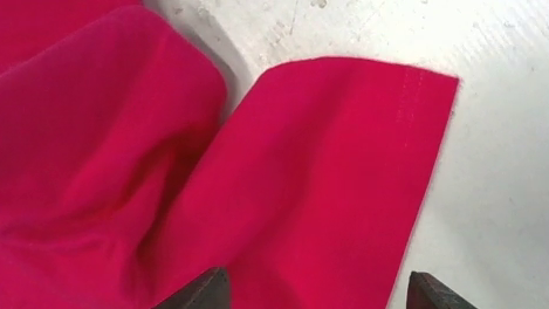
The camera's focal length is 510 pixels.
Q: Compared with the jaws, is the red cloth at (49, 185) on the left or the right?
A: Left, judging by the image.
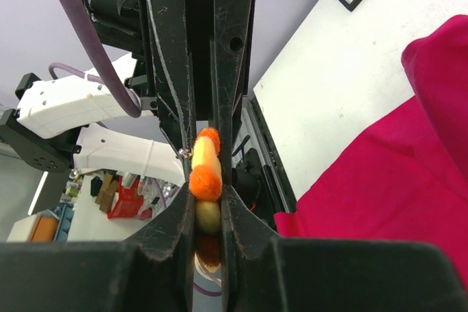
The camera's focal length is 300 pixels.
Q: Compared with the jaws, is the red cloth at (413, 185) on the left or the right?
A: Right, judging by the image.
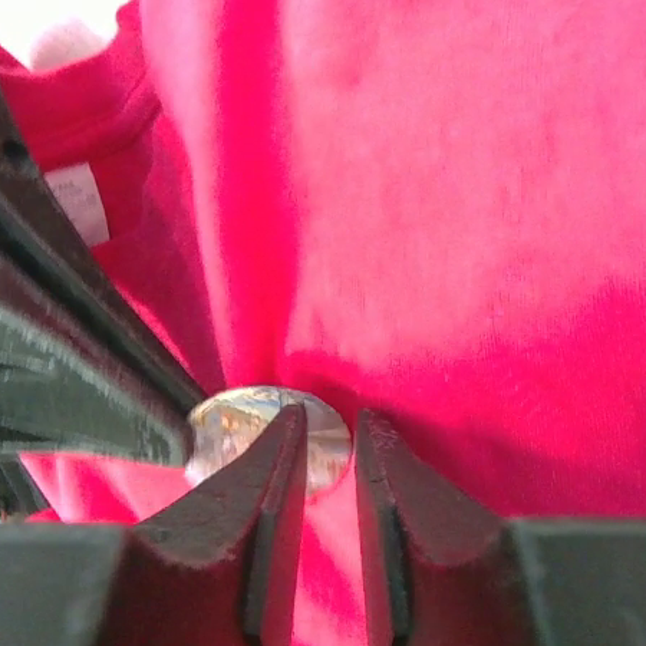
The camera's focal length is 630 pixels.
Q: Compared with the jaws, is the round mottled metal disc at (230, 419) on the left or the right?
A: Left, judging by the image.
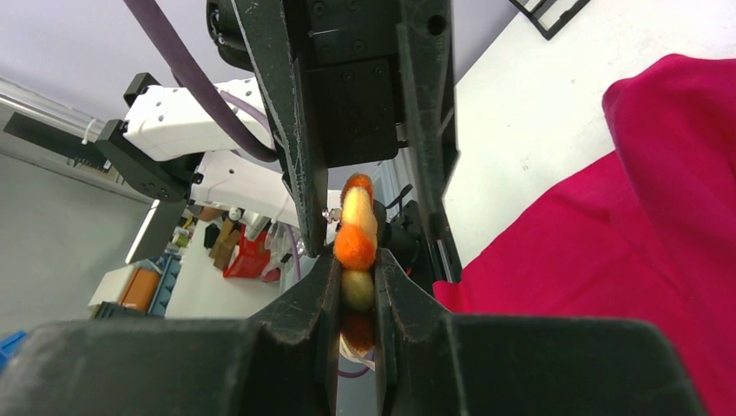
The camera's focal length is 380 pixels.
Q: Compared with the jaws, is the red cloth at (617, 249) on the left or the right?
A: Right, judging by the image.
